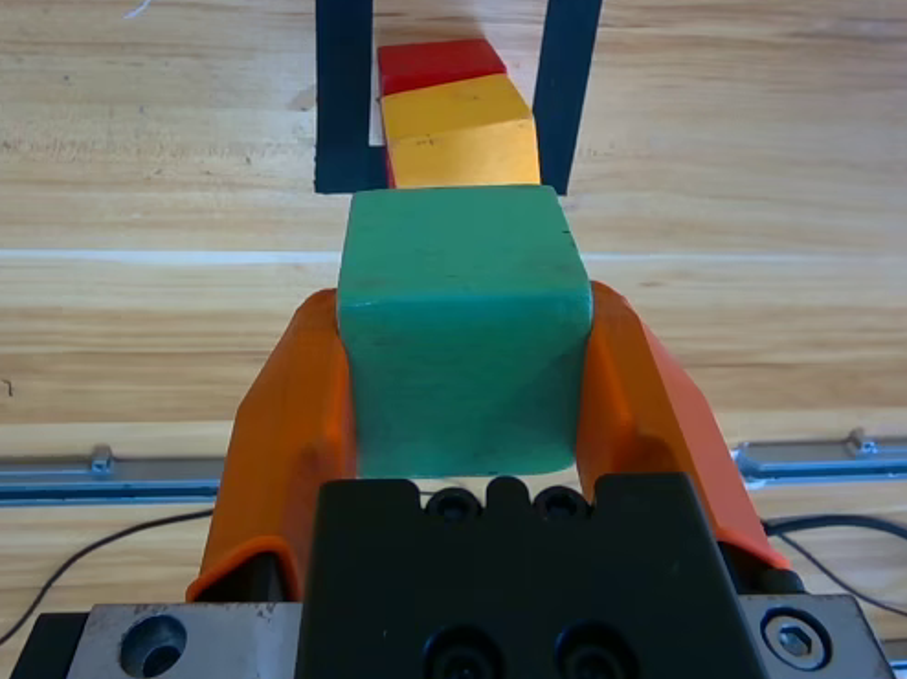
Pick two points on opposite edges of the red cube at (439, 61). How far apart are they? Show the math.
True span ≈ 4.1 cm
Endpoints: (380, 72), (494, 51)
Span in the image = √((494 - 380)² + (72 - 51)²) = 116 px
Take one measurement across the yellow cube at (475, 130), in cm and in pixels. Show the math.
True span ≈ 4.0 cm
Endpoints: (386, 137), (532, 127)
Span in the image = √((532 - 386)² + (137 - 127)²) = 146 px
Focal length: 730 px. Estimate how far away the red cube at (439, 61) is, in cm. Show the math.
Depth = focal length · true span / span in the image = 730 · 4.1 / 116 = 25.8 cm
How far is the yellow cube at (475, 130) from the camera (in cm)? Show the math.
Depth = focal length · true span / span in the image = 730 · 4.0 / 146 = 20.0 cm
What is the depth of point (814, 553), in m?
0.436
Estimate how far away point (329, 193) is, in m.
0.287
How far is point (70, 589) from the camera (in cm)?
39.1
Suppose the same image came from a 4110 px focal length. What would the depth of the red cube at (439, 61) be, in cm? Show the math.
Depth = focal length · true span / span in the image = 4110 · 4.1 / 116 = 145.3 cm
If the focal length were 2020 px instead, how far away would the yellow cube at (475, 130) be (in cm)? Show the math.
Depth = focal length · true span / span in the image = 2020 · 4.0 / 146 = 55.3 cm
